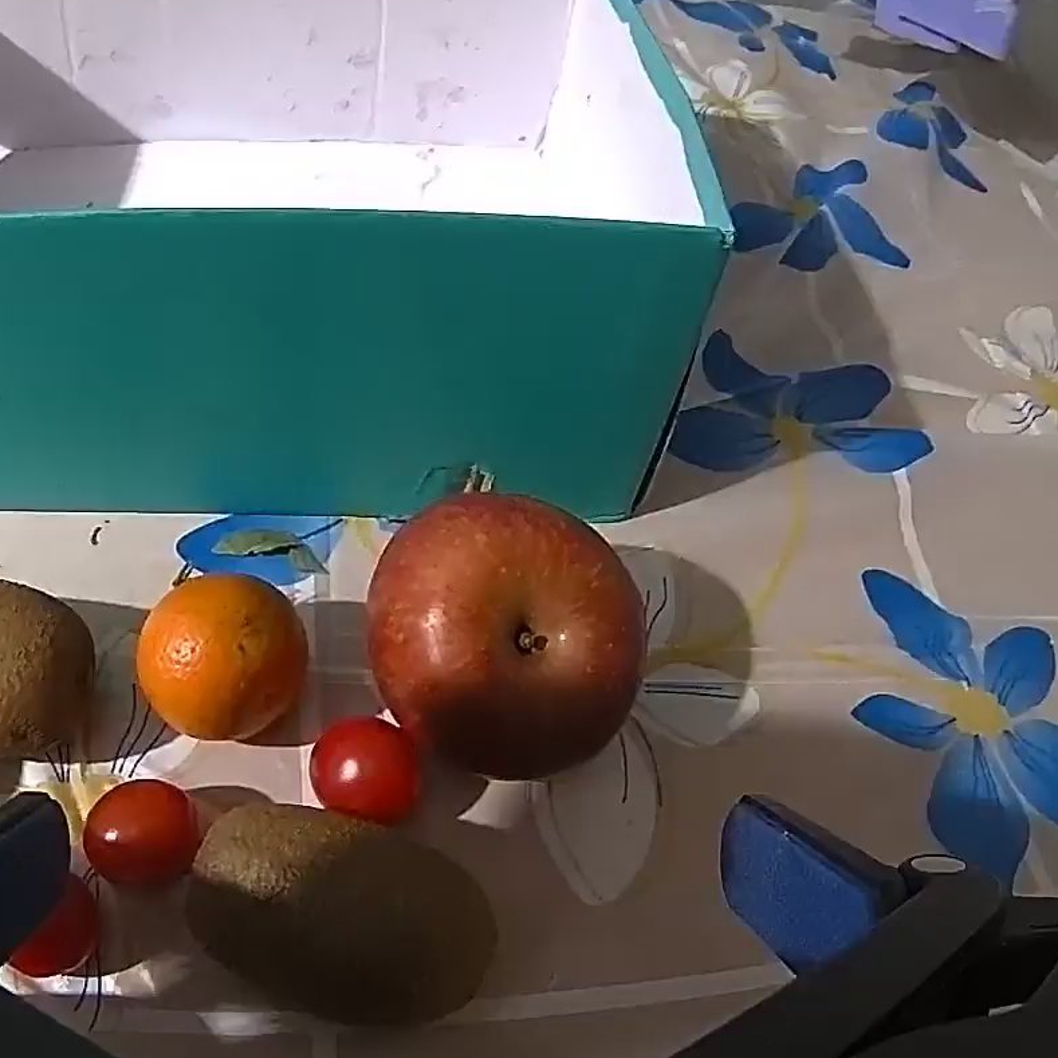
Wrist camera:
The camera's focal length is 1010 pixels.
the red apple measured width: 6 centimeters.
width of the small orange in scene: 4 centimeters.
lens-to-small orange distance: 22 centimeters.
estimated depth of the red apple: 22 centimeters.
